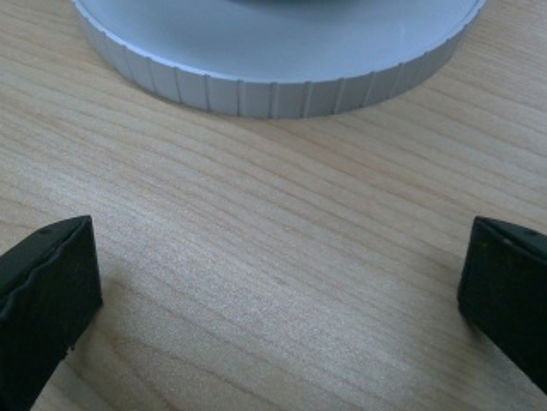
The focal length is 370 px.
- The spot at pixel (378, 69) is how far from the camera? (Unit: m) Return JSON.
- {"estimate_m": 0.112}
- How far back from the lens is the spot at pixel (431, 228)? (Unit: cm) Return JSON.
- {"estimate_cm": 10.6}
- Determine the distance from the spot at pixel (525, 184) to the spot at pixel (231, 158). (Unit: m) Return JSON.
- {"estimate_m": 0.087}
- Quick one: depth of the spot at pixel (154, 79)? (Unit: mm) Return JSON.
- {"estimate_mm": 116}
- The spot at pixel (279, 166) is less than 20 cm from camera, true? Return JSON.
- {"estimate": true}
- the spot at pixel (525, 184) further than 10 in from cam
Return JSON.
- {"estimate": false}
